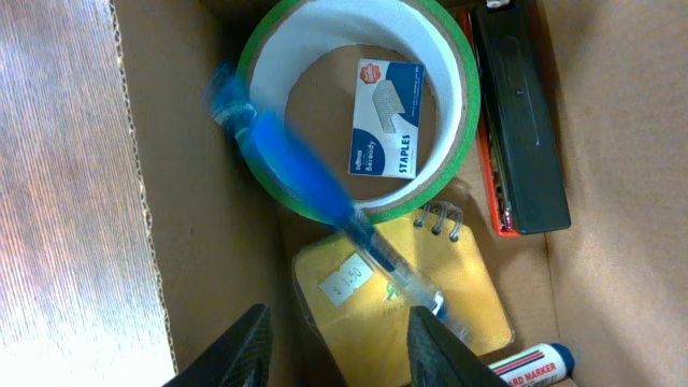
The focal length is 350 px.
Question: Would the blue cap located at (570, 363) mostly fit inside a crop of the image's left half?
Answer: no

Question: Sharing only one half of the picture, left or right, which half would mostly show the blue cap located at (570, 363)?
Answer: right

